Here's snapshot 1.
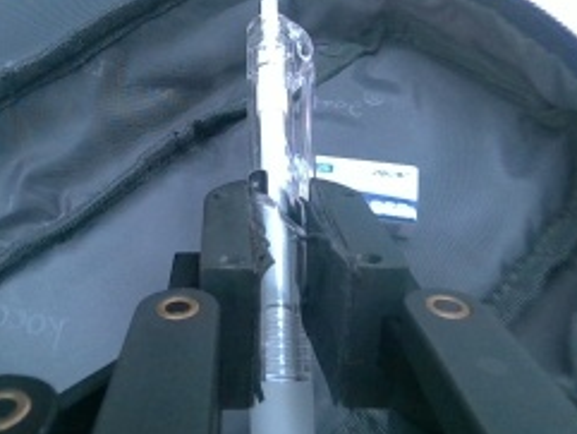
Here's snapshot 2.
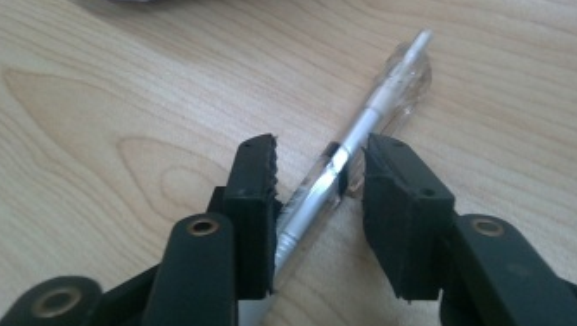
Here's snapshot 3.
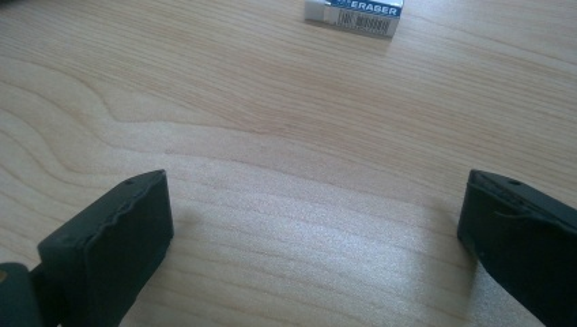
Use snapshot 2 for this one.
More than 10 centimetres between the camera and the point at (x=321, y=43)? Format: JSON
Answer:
{"answer": true}
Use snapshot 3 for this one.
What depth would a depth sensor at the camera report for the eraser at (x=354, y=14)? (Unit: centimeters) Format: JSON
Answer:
{"answer_cm": 13.2}
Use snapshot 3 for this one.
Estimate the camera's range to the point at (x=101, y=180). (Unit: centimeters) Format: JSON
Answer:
{"answer_cm": 10.5}
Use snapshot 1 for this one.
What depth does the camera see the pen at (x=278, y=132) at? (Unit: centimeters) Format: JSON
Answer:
{"answer_cm": 10.6}
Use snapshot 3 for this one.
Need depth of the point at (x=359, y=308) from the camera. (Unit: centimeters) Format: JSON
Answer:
{"answer_cm": 8.6}
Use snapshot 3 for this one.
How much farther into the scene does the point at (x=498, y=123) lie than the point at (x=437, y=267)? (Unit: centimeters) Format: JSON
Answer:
{"answer_cm": 2.4}
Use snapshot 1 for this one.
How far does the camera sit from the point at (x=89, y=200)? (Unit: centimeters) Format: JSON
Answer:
{"answer_cm": 15.0}
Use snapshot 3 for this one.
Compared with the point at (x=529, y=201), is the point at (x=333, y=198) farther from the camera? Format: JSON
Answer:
{"answer": true}
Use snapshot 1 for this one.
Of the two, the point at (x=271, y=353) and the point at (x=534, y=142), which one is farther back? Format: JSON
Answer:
{"answer": "point at (x=534, y=142)"}
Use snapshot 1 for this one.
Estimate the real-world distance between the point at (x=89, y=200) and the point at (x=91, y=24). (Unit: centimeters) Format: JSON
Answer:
{"answer_cm": 5.1}
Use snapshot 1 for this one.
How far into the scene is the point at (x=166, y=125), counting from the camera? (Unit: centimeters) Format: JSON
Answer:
{"answer_cm": 16.3}
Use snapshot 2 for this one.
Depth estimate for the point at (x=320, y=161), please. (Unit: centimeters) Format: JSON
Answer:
{"answer_cm": 9.7}
